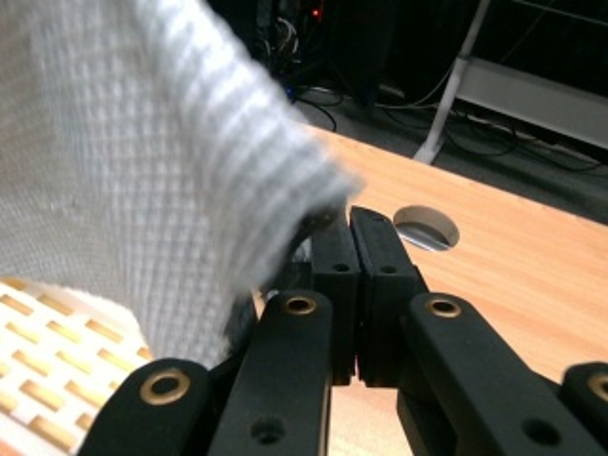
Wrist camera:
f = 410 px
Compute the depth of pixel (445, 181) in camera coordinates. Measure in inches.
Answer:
13.9
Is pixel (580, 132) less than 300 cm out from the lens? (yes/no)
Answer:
Yes.
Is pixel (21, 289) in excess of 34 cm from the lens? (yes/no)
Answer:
No.
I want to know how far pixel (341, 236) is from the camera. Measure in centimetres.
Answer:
9.3
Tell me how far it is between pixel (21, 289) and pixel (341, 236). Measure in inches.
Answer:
7.9
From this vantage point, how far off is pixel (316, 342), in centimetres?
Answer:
6.3
